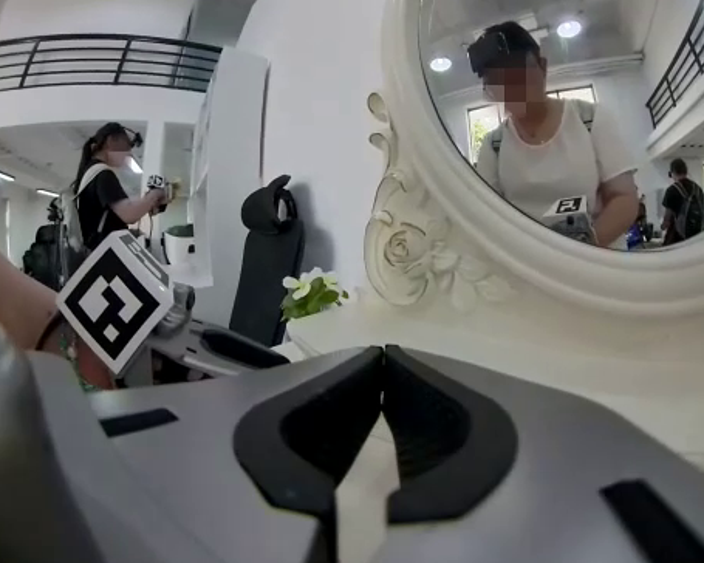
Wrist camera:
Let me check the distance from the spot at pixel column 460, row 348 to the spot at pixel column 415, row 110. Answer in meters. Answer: 0.285
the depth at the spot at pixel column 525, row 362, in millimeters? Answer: 199
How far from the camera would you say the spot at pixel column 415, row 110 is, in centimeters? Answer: 22.2
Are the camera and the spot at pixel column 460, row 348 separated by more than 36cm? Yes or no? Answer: No
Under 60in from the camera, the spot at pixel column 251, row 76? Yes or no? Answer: Yes
